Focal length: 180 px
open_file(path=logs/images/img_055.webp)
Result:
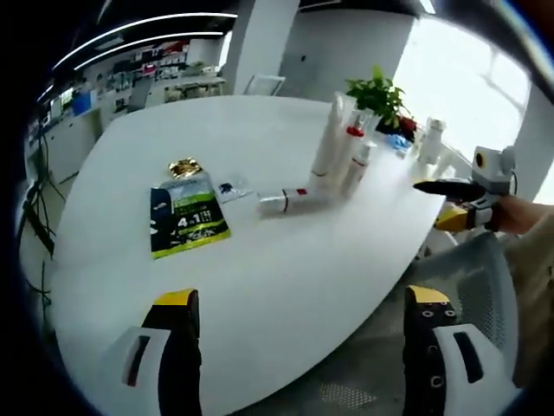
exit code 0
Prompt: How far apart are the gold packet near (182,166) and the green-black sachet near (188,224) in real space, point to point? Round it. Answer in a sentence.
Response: distance from the gold packet near (182,166) to the green-black sachet near (188,224) is roughly 6 in

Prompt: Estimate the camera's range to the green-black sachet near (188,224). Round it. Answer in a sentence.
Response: The camera sees the green-black sachet near (188,224) at a depth of 9 in.

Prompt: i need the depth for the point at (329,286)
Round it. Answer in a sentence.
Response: The distance from the camera to the point at (329,286) is 9 in.

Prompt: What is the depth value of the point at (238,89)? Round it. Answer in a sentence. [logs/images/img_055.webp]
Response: The point at (238,89) has a depth from the camera of 85 in.

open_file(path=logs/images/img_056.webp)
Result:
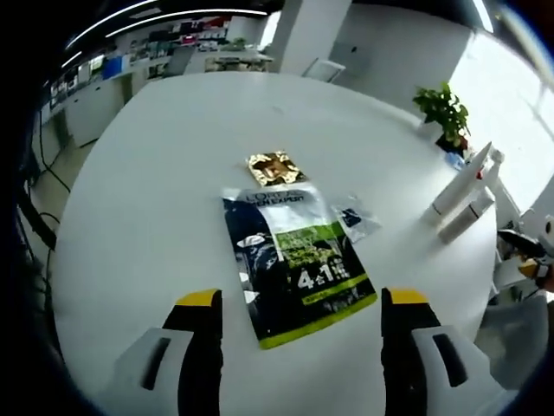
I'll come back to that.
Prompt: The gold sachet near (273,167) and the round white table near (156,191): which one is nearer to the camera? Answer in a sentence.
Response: Of the round white table near (156,191) and the gold sachet near (273,167), the one nearer the lens is the round white table.

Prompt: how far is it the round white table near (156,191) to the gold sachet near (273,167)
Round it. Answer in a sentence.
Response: The actual distance between the round white table near (156,191) and the gold sachet near (273,167) is close to 6 in.

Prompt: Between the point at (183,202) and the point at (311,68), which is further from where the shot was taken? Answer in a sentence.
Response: Measured from the camera, the farther of the point at (311,68) and the point at (183,202) is the point at (311,68).

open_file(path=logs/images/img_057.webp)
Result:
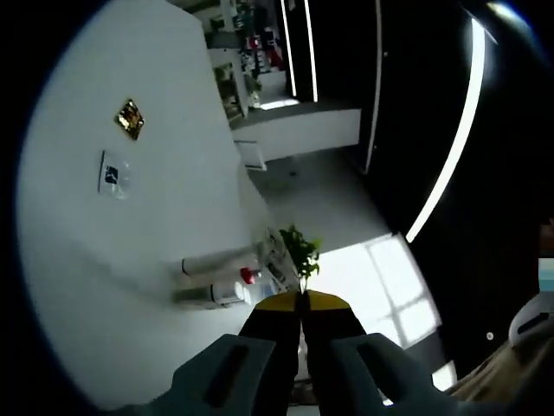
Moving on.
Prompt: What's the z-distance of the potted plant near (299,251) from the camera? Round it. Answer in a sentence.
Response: The potted plant near (299,251) has a depth from the camera of 42 in.

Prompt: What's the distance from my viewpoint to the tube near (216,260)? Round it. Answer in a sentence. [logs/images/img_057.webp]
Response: The camera sees the tube near (216,260) at a depth of 10 in.

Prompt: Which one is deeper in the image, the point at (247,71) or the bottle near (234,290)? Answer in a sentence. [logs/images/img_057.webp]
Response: Measured from the camera, the farther of the bottle near (234,290) and the point at (247,71) is the point at (247,71).

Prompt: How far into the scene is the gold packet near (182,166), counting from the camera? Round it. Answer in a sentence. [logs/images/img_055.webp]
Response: In camera coordinates, the gold packet near (182,166) has a depth of 12 in.

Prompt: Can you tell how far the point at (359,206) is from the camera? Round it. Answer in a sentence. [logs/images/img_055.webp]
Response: Judging by eye, the point at (359,206) is 14 in from the camera.

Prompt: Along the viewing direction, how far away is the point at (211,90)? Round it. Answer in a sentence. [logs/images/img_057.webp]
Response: Along the camera's viewing axis, the point at (211,90) is 26 in out.

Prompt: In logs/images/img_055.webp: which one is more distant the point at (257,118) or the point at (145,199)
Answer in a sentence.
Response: Between the point at (257,118) and the point at (145,199), the one lying at greater depth is the point at (257,118).

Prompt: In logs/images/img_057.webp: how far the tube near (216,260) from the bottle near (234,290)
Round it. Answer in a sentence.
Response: Going straight from the tube near (216,260) to the bottle near (234,290) covers 2 in.

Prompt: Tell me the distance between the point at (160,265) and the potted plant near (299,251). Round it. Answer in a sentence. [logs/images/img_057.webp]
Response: The vector from the point at (160,265) to the potted plant near (299,251) has a length of 35 in.

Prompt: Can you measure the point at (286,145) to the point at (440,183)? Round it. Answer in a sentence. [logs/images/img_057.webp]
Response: The estimated distance from the point at (440,183) to the point at (286,145) is 90 in.

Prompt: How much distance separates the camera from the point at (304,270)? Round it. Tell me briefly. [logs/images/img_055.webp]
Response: The point at (304,270) is at a depth of 9 in.

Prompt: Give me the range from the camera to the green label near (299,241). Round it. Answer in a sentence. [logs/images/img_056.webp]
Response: Seen from the camera, the green label near (299,241) lies at a depth of 7 in.

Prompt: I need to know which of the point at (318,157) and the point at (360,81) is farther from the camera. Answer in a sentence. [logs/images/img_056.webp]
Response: Between the point at (318,157) and the point at (360,81), the object deeper in the scene is the point at (360,81).

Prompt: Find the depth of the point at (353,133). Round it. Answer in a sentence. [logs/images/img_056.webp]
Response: Looking through the camera, the point at (353,133) is about 16 in away.

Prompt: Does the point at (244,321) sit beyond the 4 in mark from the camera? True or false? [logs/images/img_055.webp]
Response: true

